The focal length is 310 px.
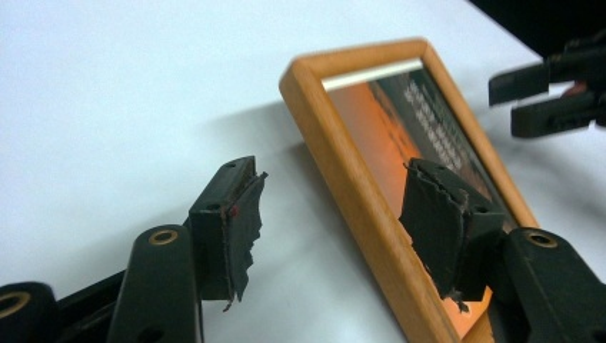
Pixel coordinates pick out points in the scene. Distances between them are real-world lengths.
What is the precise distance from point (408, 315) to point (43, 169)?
187 mm

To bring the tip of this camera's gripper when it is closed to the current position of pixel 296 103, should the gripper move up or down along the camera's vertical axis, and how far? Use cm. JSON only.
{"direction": "up", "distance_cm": 4.2}

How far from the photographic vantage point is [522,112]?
0.647 feet

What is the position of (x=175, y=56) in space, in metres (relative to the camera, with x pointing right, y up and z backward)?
(-0.091, 0.082, -0.220)

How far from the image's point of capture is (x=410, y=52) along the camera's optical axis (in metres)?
0.202

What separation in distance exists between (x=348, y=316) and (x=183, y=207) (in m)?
0.099

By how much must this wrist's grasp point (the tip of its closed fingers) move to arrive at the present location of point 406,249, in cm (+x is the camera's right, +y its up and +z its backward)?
(3.8, -2.8, -2.8)

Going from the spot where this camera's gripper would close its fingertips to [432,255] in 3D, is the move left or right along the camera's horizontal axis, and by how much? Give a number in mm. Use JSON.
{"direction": "right", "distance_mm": 27}

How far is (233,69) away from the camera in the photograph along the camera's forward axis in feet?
0.757

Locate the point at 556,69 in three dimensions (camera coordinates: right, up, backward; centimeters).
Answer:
(18.6, 7.5, -22.5)

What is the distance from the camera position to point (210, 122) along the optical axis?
196 millimetres

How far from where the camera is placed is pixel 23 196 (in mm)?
139

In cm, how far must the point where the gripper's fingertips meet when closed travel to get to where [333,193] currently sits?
4.3

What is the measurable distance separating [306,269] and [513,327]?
0.107 metres

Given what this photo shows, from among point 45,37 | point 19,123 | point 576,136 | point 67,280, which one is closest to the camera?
point 67,280

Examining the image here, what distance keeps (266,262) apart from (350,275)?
4.6 centimetres

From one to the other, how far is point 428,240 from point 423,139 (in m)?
0.107

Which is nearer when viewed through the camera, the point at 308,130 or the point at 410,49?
the point at 308,130

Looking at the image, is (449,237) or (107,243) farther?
(107,243)

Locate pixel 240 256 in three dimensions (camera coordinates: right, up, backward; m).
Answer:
(-0.017, -0.022, -0.082)

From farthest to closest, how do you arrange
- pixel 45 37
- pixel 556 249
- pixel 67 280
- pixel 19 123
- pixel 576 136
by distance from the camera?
pixel 576 136 > pixel 45 37 > pixel 19 123 > pixel 67 280 > pixel 556 249

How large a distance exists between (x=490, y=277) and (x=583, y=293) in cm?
2.1

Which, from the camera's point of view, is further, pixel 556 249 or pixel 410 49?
pixel 410 49

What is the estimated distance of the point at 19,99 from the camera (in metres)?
0.165

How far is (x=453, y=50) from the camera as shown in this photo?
36.8 cm

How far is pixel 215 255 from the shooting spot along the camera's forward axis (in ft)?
0.244

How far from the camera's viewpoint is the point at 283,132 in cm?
21.0
